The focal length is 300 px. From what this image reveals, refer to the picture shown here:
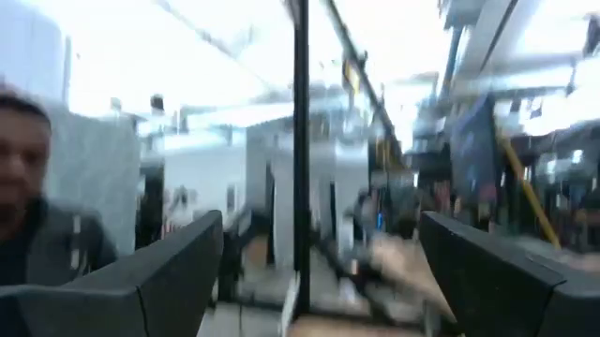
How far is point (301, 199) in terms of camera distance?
2.618 ft

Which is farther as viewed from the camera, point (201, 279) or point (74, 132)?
point (74, 132)

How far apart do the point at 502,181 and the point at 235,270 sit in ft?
2.825

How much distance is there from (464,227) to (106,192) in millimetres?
2469

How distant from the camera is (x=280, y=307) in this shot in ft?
2.709

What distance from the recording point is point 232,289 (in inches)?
35.02

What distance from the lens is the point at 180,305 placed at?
0.074 m

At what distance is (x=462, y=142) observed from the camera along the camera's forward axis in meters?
1.283

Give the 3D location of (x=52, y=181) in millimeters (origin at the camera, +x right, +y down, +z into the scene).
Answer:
(-1460, 59, 1791)

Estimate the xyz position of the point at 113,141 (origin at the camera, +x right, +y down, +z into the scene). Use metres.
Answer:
(-1.303, -0.209, 2.144)

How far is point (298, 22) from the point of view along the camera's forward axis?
2.751 feet

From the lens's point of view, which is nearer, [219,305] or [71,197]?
[219,305]

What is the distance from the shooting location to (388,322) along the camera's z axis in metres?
0.720

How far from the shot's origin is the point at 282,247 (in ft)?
15.466

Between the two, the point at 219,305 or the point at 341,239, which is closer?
the point at 219,305

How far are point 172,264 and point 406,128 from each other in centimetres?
416.0

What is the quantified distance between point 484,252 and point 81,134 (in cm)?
235.8

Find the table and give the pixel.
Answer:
(405, 266)
